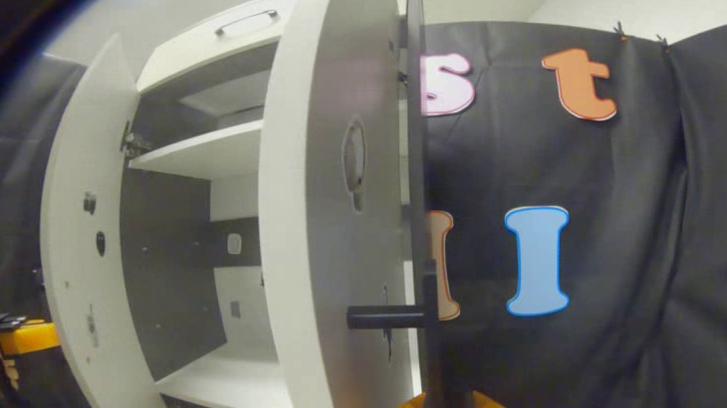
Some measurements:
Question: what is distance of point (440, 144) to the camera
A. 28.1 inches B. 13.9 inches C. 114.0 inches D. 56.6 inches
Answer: A

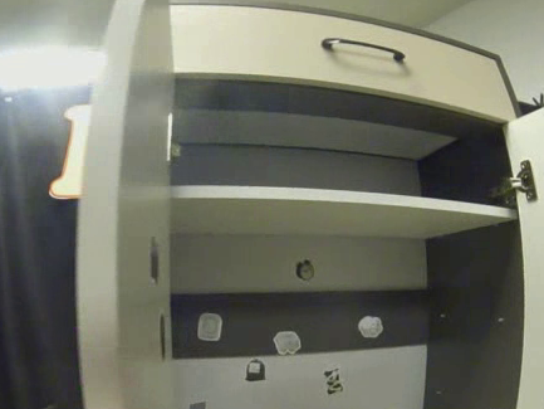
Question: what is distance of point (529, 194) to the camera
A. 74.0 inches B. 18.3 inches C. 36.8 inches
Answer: B

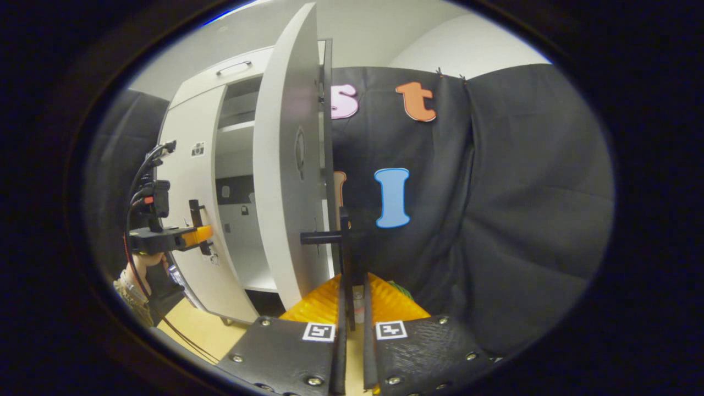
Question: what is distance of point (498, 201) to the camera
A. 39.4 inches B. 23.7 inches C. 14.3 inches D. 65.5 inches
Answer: B

